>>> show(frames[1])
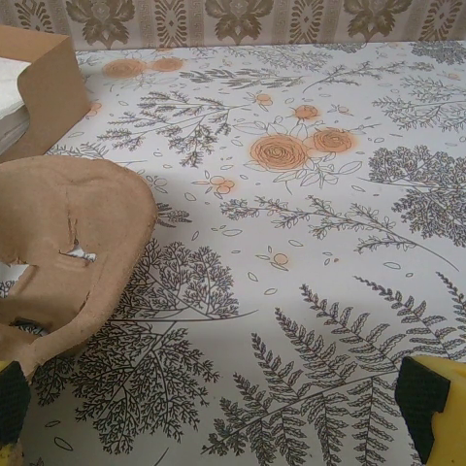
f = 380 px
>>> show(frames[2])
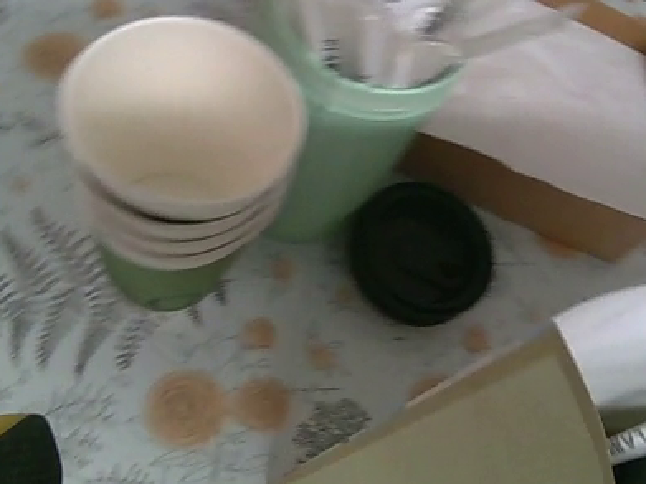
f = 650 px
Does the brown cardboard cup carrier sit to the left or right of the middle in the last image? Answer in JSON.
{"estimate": "right"}
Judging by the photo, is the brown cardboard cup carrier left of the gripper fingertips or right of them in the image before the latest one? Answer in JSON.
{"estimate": "left"}
